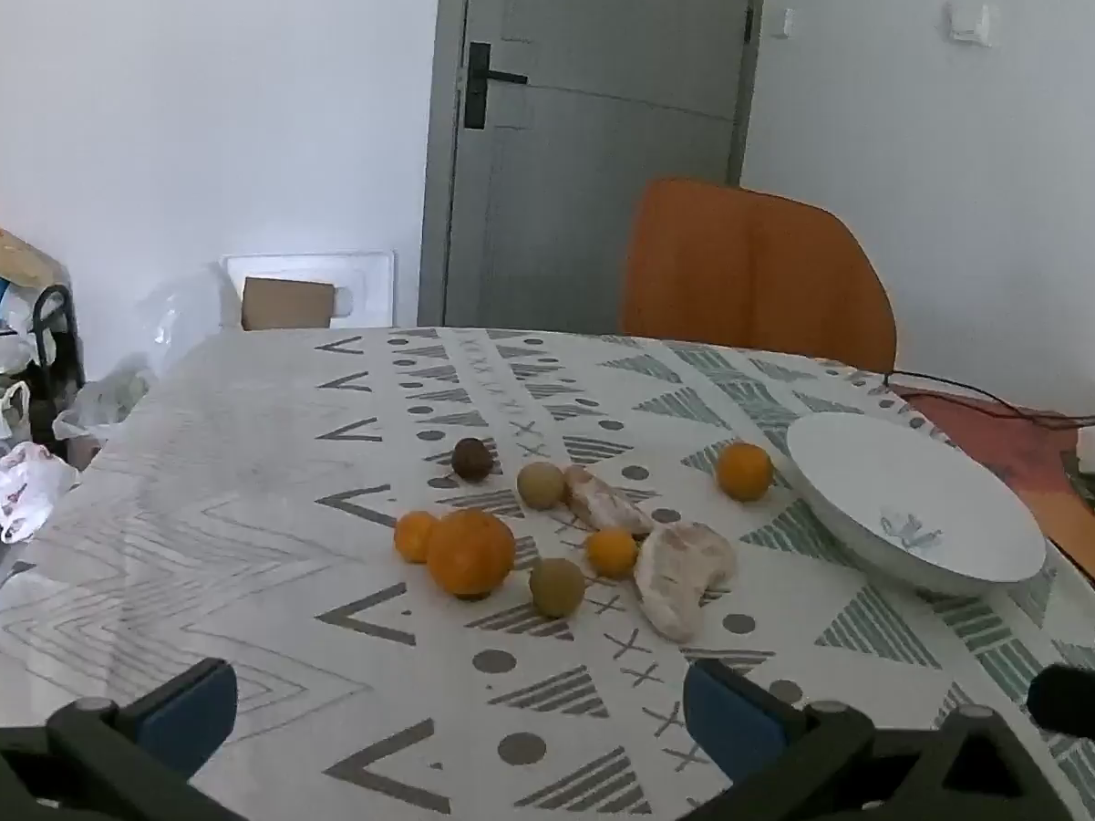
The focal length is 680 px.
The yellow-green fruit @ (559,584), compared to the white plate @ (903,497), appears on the left side in the image.
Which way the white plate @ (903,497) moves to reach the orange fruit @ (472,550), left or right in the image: left.
